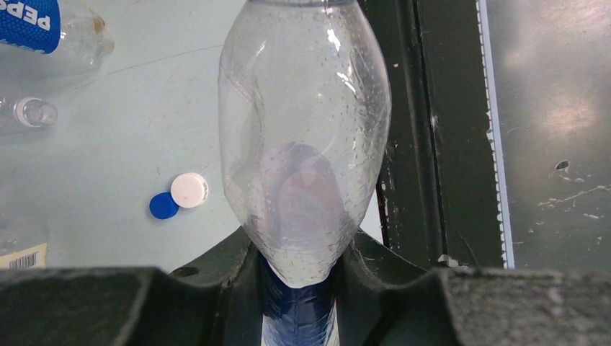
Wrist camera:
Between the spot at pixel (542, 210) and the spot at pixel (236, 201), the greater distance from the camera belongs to the spot at pixel (542, 210).
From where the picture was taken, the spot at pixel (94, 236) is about 370 millimetres away.
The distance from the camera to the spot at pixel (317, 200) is 77 millimetres.
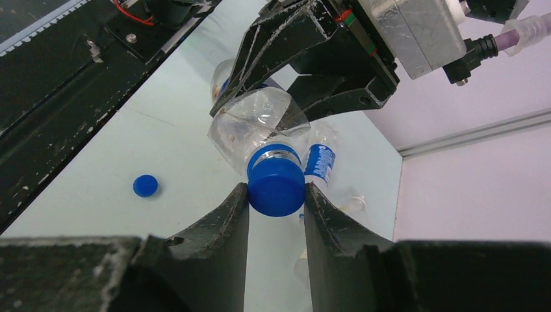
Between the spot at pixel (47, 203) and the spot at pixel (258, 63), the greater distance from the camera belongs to the spot at pixel (47, 203).
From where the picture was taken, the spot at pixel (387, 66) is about 179 millimetres away.
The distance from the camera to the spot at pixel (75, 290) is 32 millimetres.
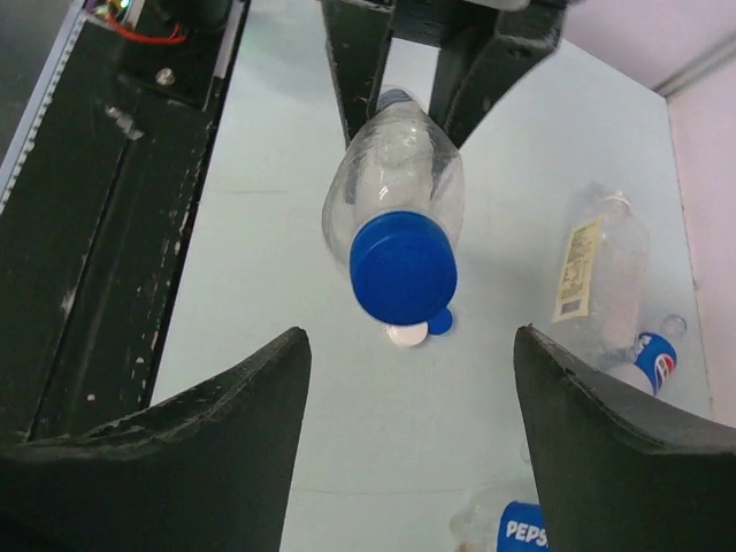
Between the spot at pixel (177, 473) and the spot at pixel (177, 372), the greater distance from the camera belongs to the spot at pixel (177, 372).
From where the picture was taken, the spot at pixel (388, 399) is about 459 millimetres away.
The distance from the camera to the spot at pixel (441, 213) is 162 millimetres.
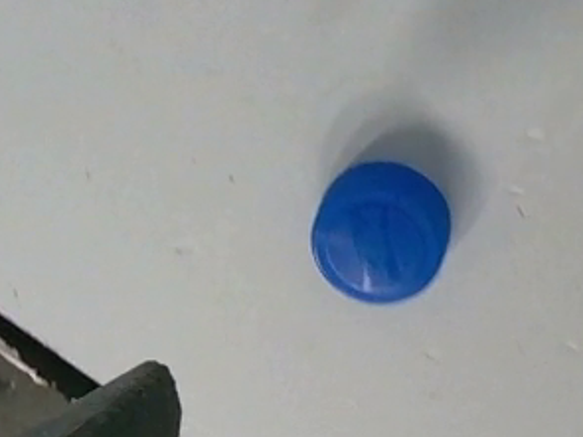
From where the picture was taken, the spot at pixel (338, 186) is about 187 millimetres away.
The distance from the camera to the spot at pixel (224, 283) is 210 millimetres.
